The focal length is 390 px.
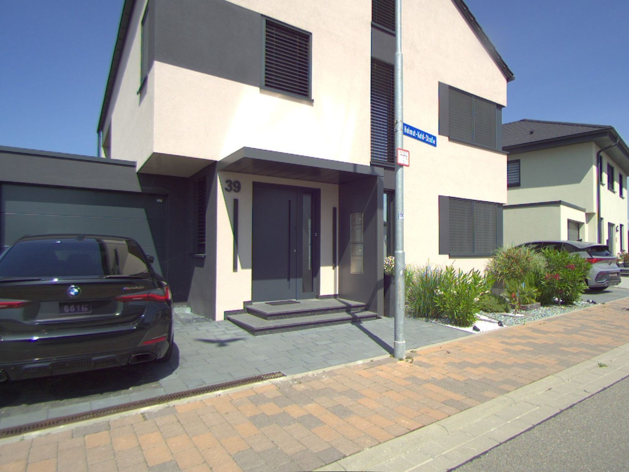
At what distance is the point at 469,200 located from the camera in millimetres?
10606

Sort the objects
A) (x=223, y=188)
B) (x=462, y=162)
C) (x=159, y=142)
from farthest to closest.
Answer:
(x=462, y=162) → (x=223, y=188) → (x=159, y=142)

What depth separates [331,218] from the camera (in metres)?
8.02

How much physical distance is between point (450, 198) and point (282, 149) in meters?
5.09

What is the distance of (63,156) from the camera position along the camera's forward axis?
7.46 metres

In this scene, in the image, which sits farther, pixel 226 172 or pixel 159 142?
pixel 226 172

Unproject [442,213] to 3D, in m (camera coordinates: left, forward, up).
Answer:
(-3.36, 9.95, 0.57)

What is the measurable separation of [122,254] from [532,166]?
58.9 feet

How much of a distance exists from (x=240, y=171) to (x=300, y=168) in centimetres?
128

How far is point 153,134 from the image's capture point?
6333 millimetres

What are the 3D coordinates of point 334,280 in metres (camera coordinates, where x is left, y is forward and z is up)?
(-0.44, 8.15, -0.89)

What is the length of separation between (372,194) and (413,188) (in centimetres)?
262

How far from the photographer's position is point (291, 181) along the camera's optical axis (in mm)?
7626

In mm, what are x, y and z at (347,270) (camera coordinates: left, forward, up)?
(-694, 8047, -690)

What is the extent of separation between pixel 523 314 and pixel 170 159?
285 inches

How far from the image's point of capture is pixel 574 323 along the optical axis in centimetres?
654

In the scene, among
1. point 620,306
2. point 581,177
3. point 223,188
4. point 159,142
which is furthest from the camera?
point 581,177

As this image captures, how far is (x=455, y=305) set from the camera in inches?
262

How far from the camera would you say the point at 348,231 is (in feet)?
25.9

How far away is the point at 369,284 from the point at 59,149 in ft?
20.2

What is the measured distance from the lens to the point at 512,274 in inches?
305

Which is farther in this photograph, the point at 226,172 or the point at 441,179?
the point at 441,179

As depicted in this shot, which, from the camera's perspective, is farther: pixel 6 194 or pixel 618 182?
pixel 618 182
